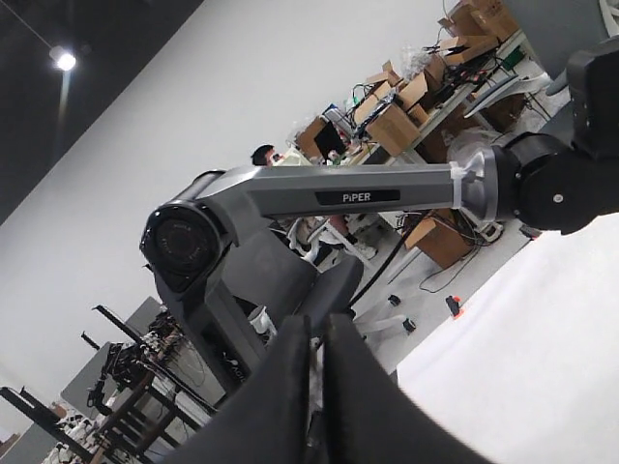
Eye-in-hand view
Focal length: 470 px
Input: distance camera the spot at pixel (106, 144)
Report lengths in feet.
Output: 12.4 feet.
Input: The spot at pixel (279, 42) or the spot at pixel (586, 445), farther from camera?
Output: The spot at pixel (279, 42).
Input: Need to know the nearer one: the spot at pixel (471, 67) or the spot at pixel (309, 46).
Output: The spot at pixel (471, 67).
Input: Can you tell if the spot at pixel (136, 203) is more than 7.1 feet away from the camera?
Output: Yes.
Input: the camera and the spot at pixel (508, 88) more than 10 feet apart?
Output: No.
